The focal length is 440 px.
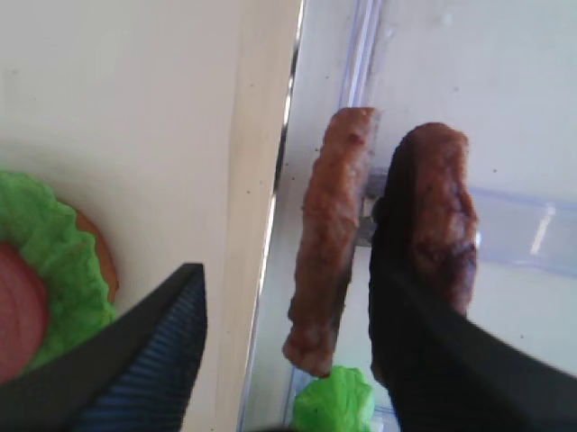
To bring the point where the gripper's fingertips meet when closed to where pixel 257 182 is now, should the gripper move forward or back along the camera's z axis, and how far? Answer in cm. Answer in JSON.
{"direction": "forward", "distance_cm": 8.4}

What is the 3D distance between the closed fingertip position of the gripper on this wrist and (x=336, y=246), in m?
0.020

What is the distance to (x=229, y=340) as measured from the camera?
0.763ft

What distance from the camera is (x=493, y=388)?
0.063 m

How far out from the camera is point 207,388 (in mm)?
242

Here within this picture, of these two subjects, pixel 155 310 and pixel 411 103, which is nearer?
pixel 155 310

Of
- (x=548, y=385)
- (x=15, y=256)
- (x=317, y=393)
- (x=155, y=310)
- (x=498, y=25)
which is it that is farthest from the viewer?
(x=317, y=393)

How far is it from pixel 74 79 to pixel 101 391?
175mm

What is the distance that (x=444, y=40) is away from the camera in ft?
0.595

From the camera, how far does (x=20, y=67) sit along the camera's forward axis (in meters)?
0.200

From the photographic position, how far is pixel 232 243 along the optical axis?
0.710 ft

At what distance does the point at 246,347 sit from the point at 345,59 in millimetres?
152

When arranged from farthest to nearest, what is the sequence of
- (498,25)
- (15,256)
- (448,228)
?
(15,256) > (498,25) > (448,228)

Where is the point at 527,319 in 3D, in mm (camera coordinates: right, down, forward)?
(114, 56, 214)

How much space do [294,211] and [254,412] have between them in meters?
0.120

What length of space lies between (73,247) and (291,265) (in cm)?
10.1

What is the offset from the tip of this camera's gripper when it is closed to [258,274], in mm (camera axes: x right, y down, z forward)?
(-16, 11, 98)

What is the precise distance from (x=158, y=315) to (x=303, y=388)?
0.168 meters

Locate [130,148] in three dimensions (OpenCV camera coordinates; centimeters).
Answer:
(-7.5, -2.5, 20.6)

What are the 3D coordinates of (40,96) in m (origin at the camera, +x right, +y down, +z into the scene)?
(-0.115, -0.048, 0.203)

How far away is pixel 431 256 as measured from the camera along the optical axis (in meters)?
0.111

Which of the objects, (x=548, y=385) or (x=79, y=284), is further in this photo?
(x=79, y=284)

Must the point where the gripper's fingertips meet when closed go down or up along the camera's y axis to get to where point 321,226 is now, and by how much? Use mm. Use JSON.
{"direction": "up", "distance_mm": 19}

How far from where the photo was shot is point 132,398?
0.068 m

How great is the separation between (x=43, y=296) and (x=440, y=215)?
184 mm

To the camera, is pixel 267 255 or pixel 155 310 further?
pixel 267 255

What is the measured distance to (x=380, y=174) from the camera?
0.197m
